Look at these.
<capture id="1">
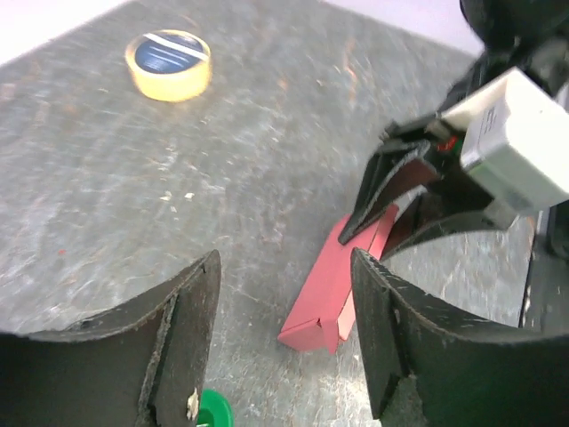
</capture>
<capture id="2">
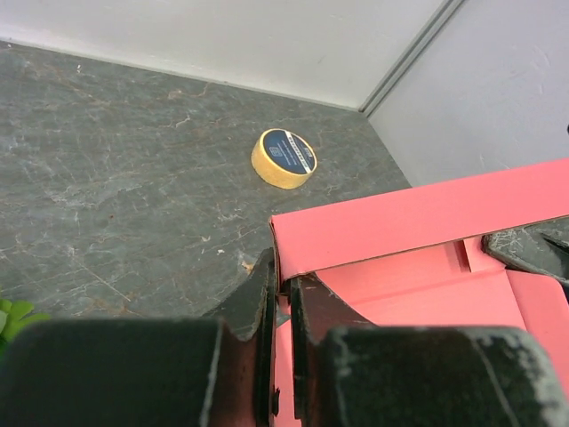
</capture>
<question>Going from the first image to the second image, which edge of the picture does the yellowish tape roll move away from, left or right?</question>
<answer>left</answer>
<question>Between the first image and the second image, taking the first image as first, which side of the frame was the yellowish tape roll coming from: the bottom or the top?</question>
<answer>the top</answer>
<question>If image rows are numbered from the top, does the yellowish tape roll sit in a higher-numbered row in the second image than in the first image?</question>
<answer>yes</answer>
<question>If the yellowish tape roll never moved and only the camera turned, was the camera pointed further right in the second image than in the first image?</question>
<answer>no</answer>
